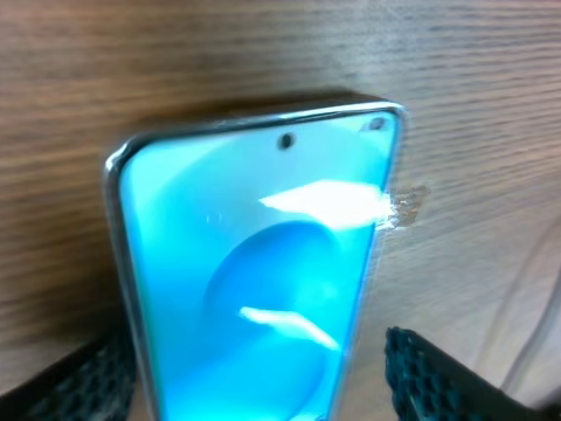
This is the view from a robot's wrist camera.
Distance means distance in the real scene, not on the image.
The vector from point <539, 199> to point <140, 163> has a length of 181 mm.
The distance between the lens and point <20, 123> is 63 mm.
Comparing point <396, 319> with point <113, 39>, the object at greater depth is point <396, 319>.
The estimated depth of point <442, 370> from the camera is 72 mm.
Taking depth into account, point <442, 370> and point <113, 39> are 85 mm apart.
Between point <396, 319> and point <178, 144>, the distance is 131 mm.
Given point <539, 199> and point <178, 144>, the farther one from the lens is point <539, 199>.
